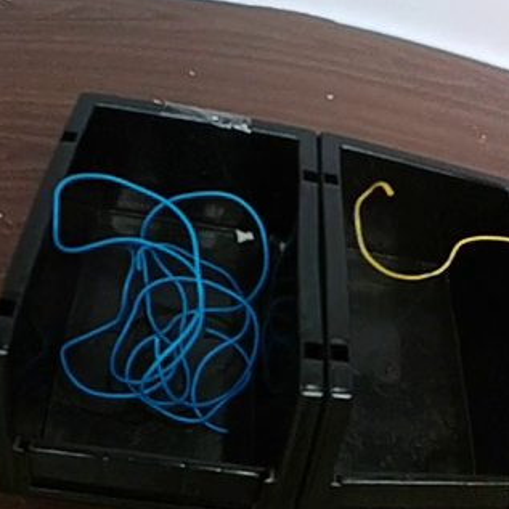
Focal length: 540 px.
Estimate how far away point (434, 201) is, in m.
0.29
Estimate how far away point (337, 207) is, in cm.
23.8
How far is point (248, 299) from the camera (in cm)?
27.3
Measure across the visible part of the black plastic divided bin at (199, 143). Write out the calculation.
Physical size ~ 11.9 cm
Opposite edges: (3, 285), (321, 333)
Size in pixels = sqrt((321 - 3)**2 + (333 - 285)**2) = 322 px
